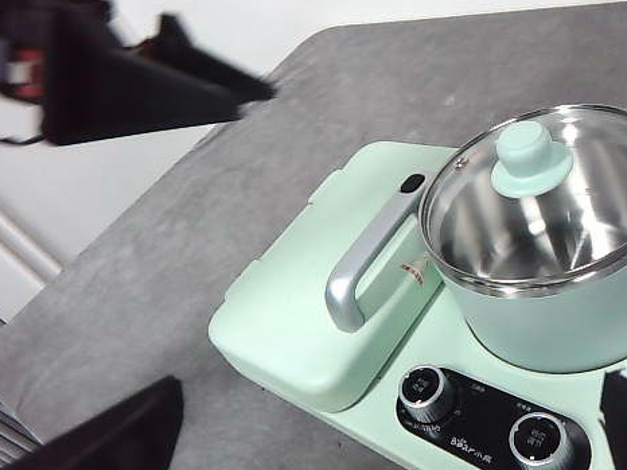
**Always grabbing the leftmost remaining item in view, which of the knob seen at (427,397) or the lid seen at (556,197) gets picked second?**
the lid

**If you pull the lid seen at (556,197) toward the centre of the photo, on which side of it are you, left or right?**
left

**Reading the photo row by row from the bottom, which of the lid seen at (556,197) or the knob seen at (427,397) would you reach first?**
the knob

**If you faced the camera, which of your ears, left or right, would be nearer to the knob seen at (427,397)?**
left

